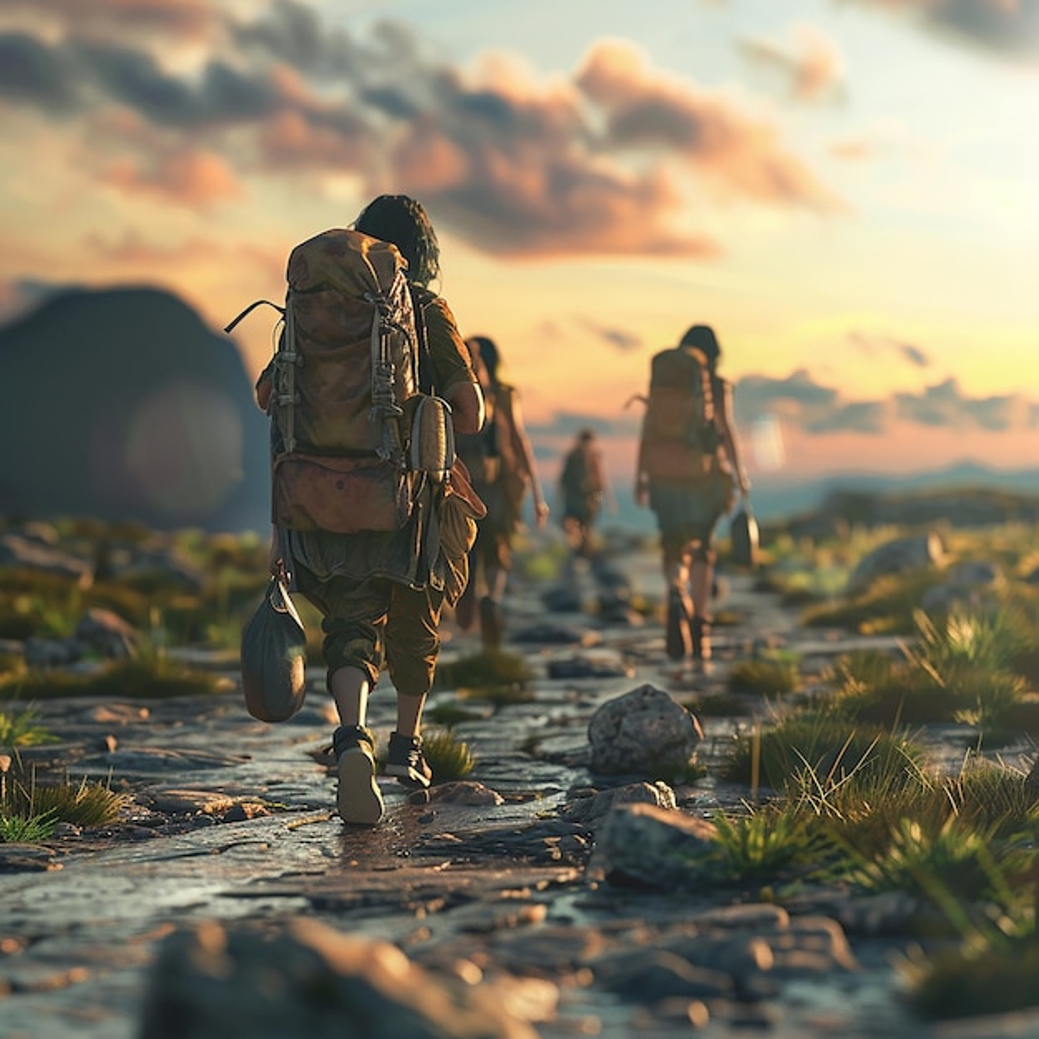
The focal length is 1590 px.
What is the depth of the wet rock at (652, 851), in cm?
432.8
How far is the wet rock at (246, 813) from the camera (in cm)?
625.8
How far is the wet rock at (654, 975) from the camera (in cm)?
321.9
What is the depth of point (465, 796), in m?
6.422
